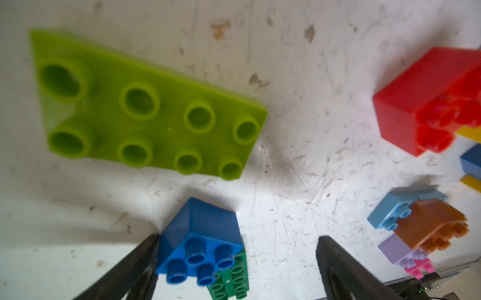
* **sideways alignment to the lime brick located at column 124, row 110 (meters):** left: 0.031
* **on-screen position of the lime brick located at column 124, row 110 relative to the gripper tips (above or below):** above
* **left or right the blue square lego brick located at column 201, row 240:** left
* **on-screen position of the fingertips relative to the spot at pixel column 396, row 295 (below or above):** above
